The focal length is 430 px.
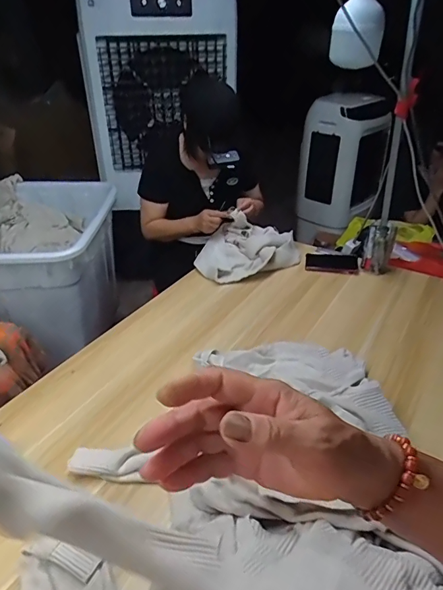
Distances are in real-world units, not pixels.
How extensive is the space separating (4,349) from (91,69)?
52.38 inches

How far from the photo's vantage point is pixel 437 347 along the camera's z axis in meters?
1.238

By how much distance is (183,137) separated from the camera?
1.359m

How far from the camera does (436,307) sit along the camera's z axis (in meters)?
1.246

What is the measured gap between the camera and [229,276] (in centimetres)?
130.4

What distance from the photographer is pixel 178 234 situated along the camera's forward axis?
60.44 inches

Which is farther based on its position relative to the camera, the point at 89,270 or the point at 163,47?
the point at 163,47

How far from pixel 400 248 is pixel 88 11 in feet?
5.215

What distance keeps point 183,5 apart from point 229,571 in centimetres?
200.5

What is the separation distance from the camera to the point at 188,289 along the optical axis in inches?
48.63

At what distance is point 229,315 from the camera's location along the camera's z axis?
4.164 ft

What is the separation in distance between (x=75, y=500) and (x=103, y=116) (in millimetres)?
2014

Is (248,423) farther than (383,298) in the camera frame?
No

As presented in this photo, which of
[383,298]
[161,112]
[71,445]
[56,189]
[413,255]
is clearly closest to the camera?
[71,445]

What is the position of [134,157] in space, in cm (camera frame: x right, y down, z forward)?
(-45.0, -71.7, 221.6)

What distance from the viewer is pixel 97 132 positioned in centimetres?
212.1

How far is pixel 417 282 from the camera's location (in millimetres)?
1319

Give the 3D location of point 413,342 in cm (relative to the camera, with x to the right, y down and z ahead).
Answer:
(56.4, 14.1, 125.6)

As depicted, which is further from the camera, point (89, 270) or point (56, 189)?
point (56, 189)

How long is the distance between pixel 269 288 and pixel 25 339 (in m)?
0.772

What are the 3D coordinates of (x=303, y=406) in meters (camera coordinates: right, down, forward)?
(0.053, 0.072, 0.274)

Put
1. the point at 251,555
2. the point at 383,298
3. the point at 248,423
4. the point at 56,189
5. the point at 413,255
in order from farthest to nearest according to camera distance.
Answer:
the point at 56,189 > the point at 413,255 > the point at 383,298 > the point at 251,555 > the point at 248,423

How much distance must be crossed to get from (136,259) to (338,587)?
1.913m
